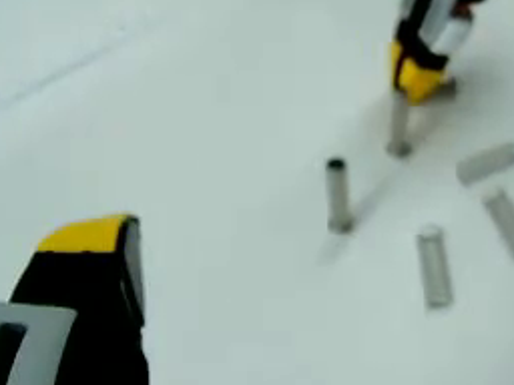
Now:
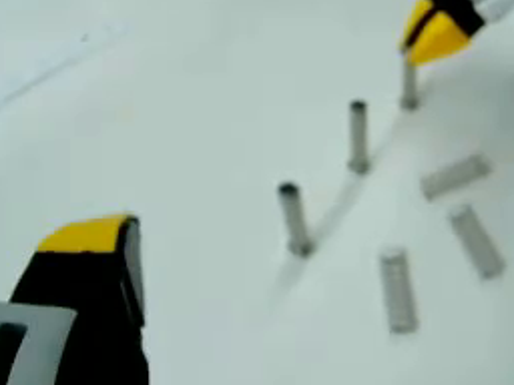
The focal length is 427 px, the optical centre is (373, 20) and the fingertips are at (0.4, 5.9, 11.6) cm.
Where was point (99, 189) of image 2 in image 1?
[126, 176]
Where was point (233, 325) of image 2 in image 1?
[269, 301]
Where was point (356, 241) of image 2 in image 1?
[394, 221]
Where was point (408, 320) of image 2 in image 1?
[444, 296]
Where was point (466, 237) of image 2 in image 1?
[500, 219]
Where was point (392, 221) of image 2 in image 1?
[429, 203]
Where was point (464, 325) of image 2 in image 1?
[497, 303]
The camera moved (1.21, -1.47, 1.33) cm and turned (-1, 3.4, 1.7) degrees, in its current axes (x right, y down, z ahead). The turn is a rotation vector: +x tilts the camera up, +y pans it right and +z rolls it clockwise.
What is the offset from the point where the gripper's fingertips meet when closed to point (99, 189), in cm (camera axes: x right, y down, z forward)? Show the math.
Same point in image 1: (126, 176)
Lens distortion: too large to triangulate
Estimated depth ~ 25.1 cm
Right of the camera ~ -20.3 cm
Down from the camera ~ 12.6 cm
Offset = (right, down, depth) - fingertips = (-20.3, 12.6, 25.1) - (0.4, 5.9, 11.6) = (-20.7, 6.7, 13.5) cm
Between the fingers? no
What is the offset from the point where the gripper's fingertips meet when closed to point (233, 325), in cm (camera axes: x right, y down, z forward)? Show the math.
Same point in image 1: (269, 301)
Lens distortion: too large to triangulate
Estimated depth ~ 17.8 cm
Right of the camera ~ -7.5 cm
Down from the camera ~ 16.5 cm
Offset = (right, down, depth) - fingertips = (-7.5, 16.5, 17.8) - (0.4, 5.9, 11.6) = (-7.9, 10.6, 6.2) cm
Between the fingers? no
